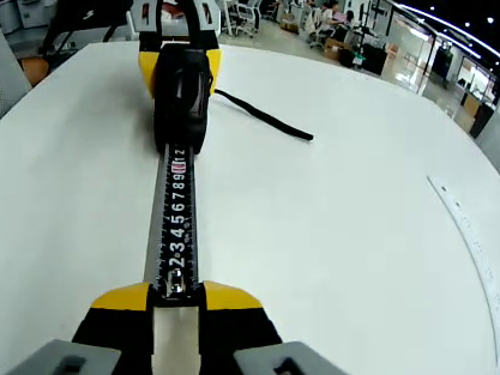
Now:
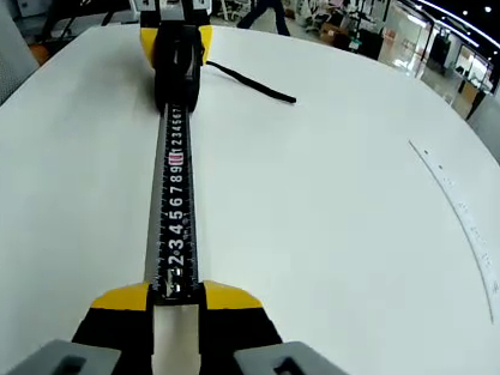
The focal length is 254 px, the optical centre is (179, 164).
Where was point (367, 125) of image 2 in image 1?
[381, 158]
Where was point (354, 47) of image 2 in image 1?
[357, 62]
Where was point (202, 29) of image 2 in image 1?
[209, 54]
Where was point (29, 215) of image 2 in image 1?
[12, 269]
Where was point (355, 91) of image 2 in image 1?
[367, 118]
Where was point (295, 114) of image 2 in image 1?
[307, 149]
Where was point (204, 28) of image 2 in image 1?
[212, 52]
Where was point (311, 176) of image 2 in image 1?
[324, 227]
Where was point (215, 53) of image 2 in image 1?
[223, 80]
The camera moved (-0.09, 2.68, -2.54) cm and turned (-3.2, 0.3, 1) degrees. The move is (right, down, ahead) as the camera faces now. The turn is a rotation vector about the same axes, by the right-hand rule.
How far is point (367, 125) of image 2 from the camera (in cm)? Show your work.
In image 1: (381, 158)
Lens distortion: too large to triangulate
Depth by eye: about 27.3 cm
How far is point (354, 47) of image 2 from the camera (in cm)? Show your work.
In image 1: (357, 62)
Lens distortion: too large to triangulate
Depth by eye: about 347.7 cm
